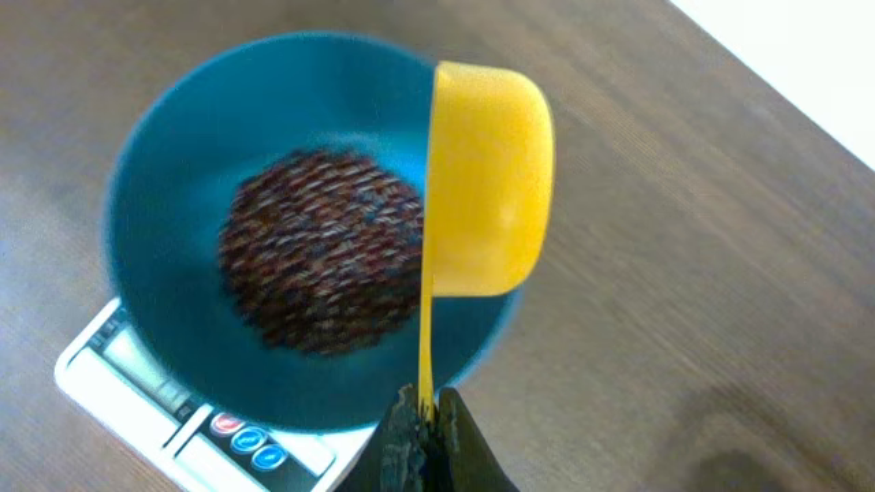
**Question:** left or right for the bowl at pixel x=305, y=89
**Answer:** Left

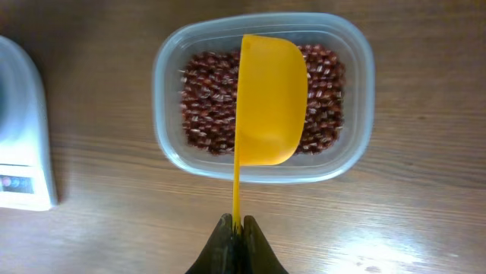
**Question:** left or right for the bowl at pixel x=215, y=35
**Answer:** Left

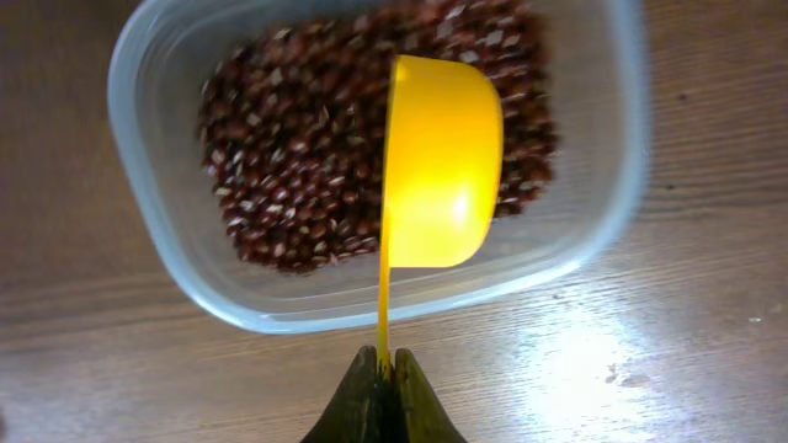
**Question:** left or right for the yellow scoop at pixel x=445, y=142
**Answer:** Right

